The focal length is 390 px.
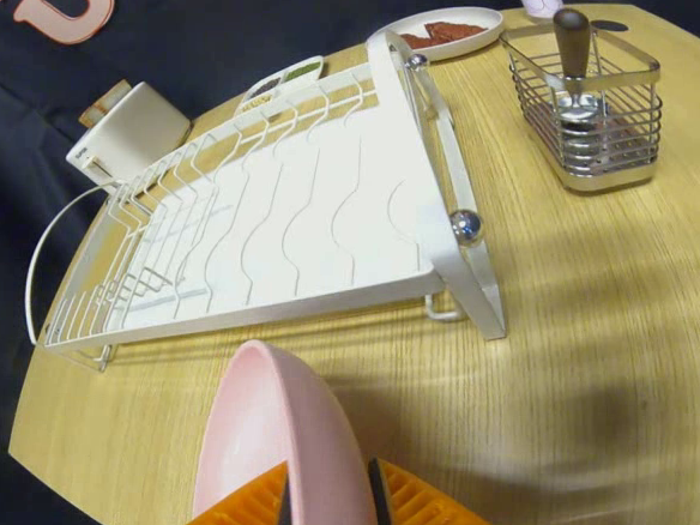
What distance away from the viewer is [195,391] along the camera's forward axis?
0.27 meters

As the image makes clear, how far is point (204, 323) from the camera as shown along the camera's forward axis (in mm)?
216

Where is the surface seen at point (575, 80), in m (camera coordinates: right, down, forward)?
(0.104, -0.100, 0.140)

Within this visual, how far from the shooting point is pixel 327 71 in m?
0.53

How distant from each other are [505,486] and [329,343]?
0.14 m

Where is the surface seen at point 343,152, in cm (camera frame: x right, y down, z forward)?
(-0.5, -11.3, 33.8)

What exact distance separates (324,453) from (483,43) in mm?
475

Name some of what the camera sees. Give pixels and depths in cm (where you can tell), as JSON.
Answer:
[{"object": "pink plate", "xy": [285, 434]}, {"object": "white box", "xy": [127, 136], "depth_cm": 50.2}, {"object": "white dish rack", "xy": [285, 219], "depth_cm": 32.0}, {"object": "green-rimmed dish", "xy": [285, 83], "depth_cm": 51.3}, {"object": "spoon", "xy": [574, 58], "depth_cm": 12.5}, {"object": "wire basket", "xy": [590, 118]}]

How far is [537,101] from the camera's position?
199 mm

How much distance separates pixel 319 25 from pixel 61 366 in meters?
0.75

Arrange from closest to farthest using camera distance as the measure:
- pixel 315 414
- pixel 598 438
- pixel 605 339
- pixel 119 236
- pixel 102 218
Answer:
pixel 315 414
pixel 598 438
pixel 605 339
pixel 102 218
pixel 119 236

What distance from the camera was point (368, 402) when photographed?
0.20 m

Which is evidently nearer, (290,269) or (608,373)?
(608,373)

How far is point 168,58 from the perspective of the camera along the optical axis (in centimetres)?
65.4

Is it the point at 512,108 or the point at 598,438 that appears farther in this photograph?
the point at 512,108

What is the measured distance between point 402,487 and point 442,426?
0.244ft

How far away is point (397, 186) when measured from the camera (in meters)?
0.28

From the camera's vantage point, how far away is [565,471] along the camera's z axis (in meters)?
0.13
